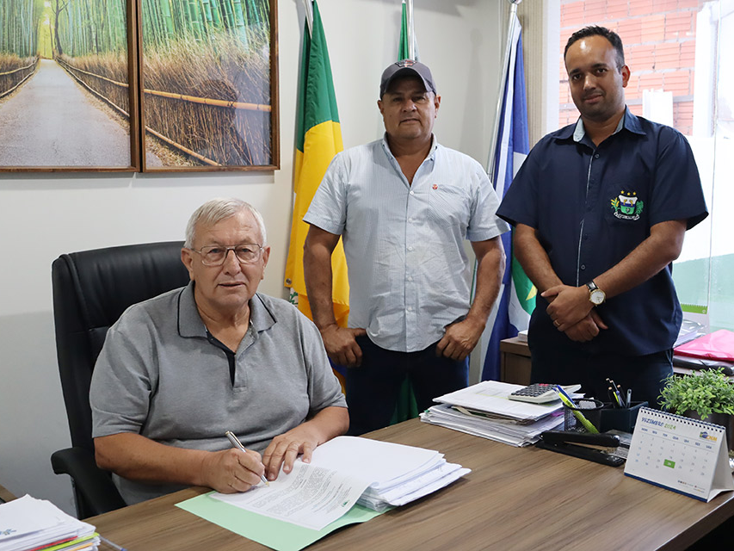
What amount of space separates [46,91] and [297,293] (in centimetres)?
113

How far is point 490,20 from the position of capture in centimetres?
360

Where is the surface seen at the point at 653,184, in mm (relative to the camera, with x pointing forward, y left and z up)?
(2054, -817, 259)

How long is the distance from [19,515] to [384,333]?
141cm

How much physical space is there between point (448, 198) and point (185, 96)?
3.23 ft

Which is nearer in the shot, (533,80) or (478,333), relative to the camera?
(478,333)

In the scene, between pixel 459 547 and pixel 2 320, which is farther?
pixel 2 320

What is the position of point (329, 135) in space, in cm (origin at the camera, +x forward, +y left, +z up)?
(281, 15, 54)

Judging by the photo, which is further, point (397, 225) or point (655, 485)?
point (397, 225)

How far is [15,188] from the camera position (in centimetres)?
216

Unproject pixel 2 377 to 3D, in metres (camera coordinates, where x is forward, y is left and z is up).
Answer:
(2.19, 1.10, -0.31)

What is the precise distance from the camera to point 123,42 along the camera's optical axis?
7.69 feet

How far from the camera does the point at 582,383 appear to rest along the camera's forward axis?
2.14 m

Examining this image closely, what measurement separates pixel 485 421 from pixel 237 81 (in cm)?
162

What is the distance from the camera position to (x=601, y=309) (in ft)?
6.82

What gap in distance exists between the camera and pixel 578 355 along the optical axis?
2.13 m

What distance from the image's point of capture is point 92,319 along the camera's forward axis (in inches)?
71.1

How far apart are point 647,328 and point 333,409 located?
95 cm

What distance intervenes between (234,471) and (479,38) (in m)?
2.81

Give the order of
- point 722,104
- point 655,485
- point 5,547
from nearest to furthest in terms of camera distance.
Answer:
point 5,547, point 655,485, point 722,104

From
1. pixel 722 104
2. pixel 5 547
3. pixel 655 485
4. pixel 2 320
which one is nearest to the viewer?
pixel 5 547

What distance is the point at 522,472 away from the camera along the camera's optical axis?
1.45m

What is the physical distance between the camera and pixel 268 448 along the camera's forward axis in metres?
1.48
